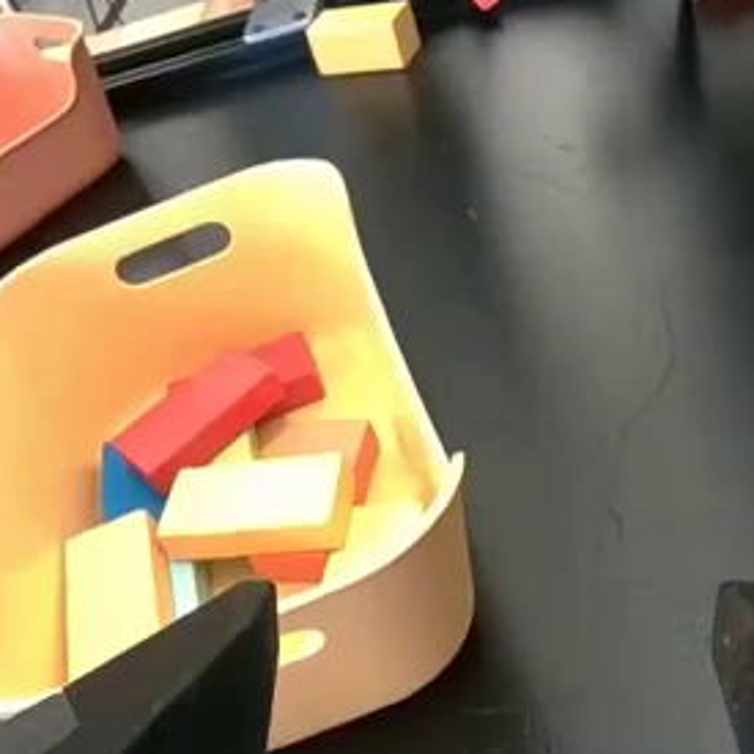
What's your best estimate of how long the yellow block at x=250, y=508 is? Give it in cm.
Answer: About 6.2 centimetres
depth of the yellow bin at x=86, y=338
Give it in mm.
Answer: About 354 millimetres
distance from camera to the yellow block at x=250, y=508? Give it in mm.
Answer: About 285 millimetres
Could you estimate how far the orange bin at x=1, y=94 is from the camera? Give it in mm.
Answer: About 618 millimetres
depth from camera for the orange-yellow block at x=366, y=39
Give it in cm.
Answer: About 53.8 centimetres
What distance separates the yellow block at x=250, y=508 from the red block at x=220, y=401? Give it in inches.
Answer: About 2.4 inches
